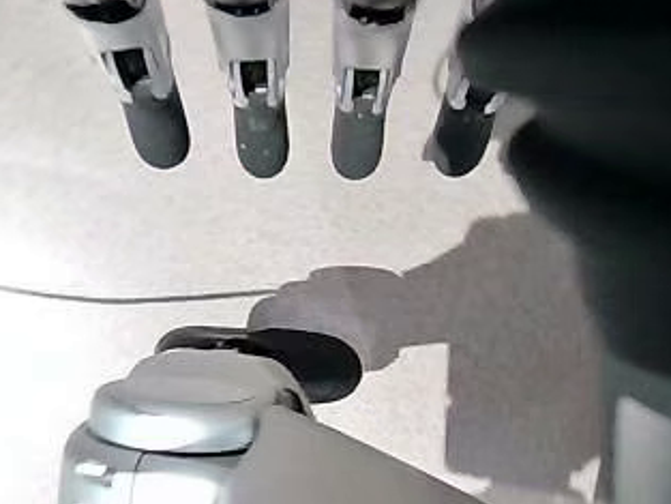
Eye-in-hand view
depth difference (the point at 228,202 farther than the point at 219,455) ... 35.1 cm
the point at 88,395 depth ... 55.5 cm
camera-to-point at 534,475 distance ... 66.2 cm
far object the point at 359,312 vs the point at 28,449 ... the point at 359,312
